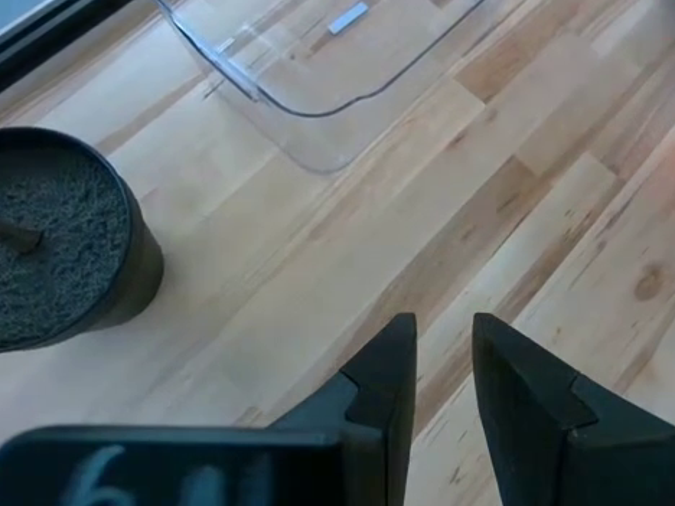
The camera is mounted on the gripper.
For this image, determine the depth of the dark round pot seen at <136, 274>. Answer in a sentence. From the lens, the dark round pot seen at <136, 274> is about 0.275 metres away.
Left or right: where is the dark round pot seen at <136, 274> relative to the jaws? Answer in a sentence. To line up with the dark round pot seen at <136, 274>, the gripper must shift left.
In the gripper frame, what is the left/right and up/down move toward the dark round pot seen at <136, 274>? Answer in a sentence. Aligning the claw with the dark round pot seen at <136, 274> in the tool frame takes 0.171 metres left and 0.050 metres down.
